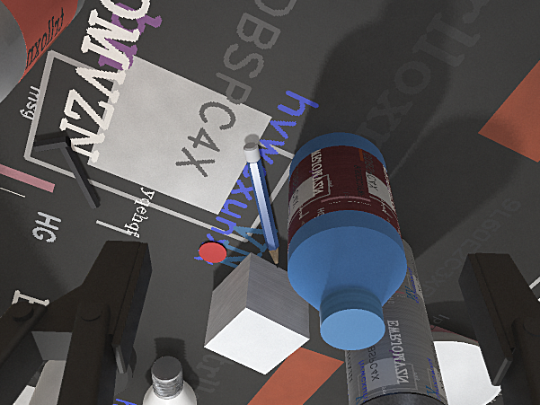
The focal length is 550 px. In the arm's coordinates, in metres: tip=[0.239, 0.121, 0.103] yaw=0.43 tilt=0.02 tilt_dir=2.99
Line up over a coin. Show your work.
Coin: at (212, 251)
Where the gripper would land: (301, 9)
Error right in the image ~ -0.053 m
Error up in the image ~ -0.175 m
Image right, in the arm's axes = (cos(yaw), sin(yaw)) = (cos(0.43), sin(0.43)) = (0.909, 0.417)
Image up, in the arm's axes = (-sin(yaw), cos(yaw)) = (-0.417, 0.909)
Move = error right * image right + error up * image up = -0.053 * (0.909, 0.417) + (-0.175) * (-0.417, 0.909) = (0.025, -0.181) m
Target = tip + move = (0.239, 0.121) + (0.025, -0.181) = (0.264, -0.060) m
Length of the move = sqrt(0.025**2 + (-0.181)**2) = 0.183 m
Lined up to begin with (within 0.02 m)? 0.183 >= 0.02, so no
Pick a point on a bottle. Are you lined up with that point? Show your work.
Bottle: at (344, 237)
Where the gripper would land: (301, 9)
Error right in the image ~ 0.024 m
Error up in the image ~ -0.076 m
Image right, in the arm's axes = (cos(yaw), sin(yaw)) = (cos(0.43), sin(0.43)) = (0.909, 0.417)
Image up, in the arm's axes = (-sin(yaw), cos(yaw)) = (-0.417, 0.909)
Move = error right * image right + error up * image up = 0.024 * (0.909, 0.417) + (-0.076) * (-0.417, 0.909) = (0.054, -0.059) m
Target = tip + move = (0.239, 0.121) + (0.054, -0.059) = (0.293, 0.062) m
Length of the move = sqrt(0.054**2 + (-0.059)**2) = 0.080 m
Lined up (within 0.02 m)? 0.080 >= 0.02, so no
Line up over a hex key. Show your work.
Hex key: at (72, 163)
Where the gripper would land: (301, 9)
Error right in the image ~ -0.138 m
Error up in the image ~ -0.100 m
Image right, in the arm's axes = (cos(yaw), sin(yaw)) = (cos(0.43), sin(0.43)) = (0.909, 0.417)
Image up, in the arm's axes = (-sin(yaw), cos(yaw)) = (-0.417, 0.909)
Move = error right * image right + error up * image up = -0.138 * (0.909, 0.417) + (-0.100) * (-0.417, 0.909) = (-0.084, -0.148) m
Target = tip + move = (0.239, 0.121) + (-0.084, -0.148) = (0.155, -0.027) m
Length of the move = sqrt((-0.084)**2 + (-0.148)**2) = 0.170 m
Lined up to begin with (within 0.02 m)? 0.170 >= 0.02, so no
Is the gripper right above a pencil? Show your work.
Pencil: at (261, 198)
Where the gripper would land: (301, 9)
Error right in the image ~ -0.018 m
Error up in the image ~ -0.119 m
Image right, in the arm's axes = (cos(yaw), sin(yaw)) = (cos(0.43), sin(0.43)) = (0.909, 0.417)
Image up, in the arm's axes = (-sin(yaw), cos(yaw)) = (-0.417, 0.909)
Move = error right * image right + error up * image up = -0.018 * (0.909, 0.417) + (-0.119) * (-0.417, 0.909) = (0.033, -0.116) m
Target = tip + move = (0.239, 0.121) + (0.033, -0.116) = (0.272, 0.005) m
Length of the move = sqrt(0.033**2 + (-0.116)**2) = 0.121 m
Lined up (within 0.02 m)? 0.121 >= 0.02, so no
